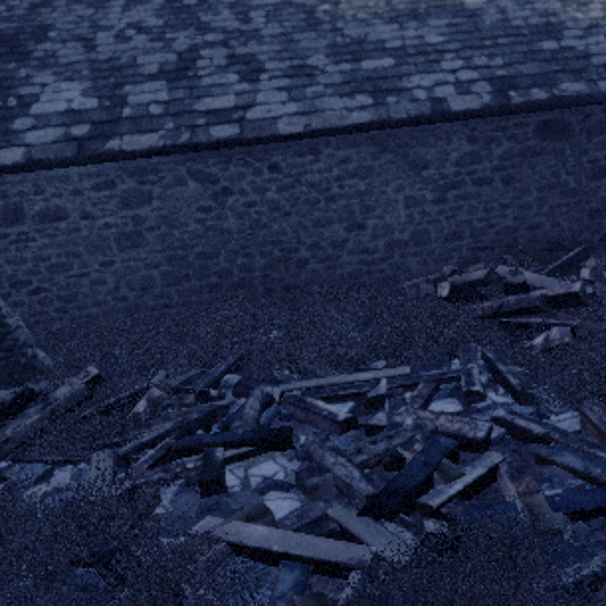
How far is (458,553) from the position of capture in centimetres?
397

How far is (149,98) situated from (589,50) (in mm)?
7203

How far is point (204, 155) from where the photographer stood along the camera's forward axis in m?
9.63

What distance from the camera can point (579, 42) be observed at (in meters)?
9.94

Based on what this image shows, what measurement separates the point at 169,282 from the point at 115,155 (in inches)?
80.6

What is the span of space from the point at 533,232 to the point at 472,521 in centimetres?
688

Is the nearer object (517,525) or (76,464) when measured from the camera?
(517,525)

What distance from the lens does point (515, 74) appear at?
9.65 m

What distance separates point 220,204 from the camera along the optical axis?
32.2 feet

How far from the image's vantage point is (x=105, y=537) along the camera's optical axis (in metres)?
4.80

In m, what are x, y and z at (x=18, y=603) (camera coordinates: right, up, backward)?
(-1.63, -1.74, -4.11)

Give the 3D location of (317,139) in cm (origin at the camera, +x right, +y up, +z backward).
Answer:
(26, 253, -961)

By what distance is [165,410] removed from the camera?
693 cm

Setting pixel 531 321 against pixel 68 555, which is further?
pixel 531 321

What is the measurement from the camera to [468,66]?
32.2 ft

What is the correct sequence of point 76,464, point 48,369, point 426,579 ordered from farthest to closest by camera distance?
1. point 48,369
2. point 76,464
3. point 426,579

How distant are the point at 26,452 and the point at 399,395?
3.50 meters

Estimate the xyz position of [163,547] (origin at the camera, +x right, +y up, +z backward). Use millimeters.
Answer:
(-911, -1635, -4586)

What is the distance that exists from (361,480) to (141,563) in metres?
1.58

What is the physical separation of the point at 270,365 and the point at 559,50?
7.17 m

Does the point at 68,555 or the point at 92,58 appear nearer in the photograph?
the point at 68,555

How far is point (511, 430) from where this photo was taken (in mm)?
5462

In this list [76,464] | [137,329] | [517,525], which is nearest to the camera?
[517,525]
